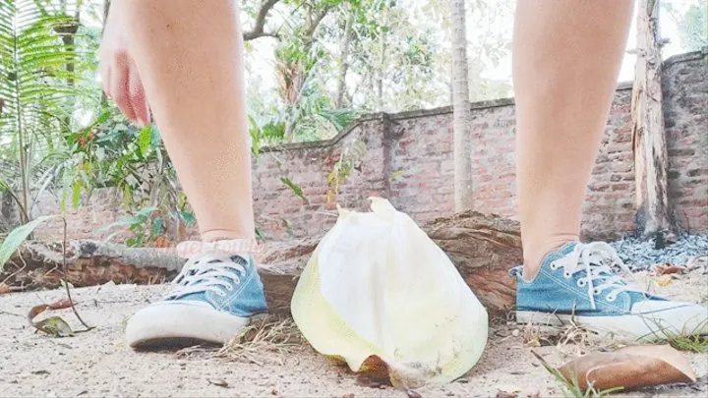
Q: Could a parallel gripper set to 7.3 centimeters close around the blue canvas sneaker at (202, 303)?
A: No.
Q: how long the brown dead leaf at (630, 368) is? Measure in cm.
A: 13.2
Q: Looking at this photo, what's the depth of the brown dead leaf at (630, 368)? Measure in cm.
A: 96.4
